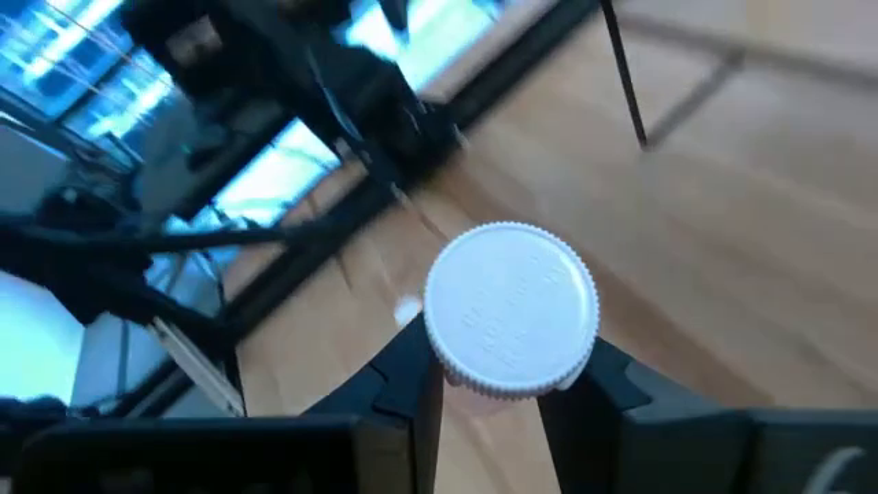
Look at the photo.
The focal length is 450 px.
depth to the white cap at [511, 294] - 6.9 centimeters
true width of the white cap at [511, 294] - 2.7 centimeters
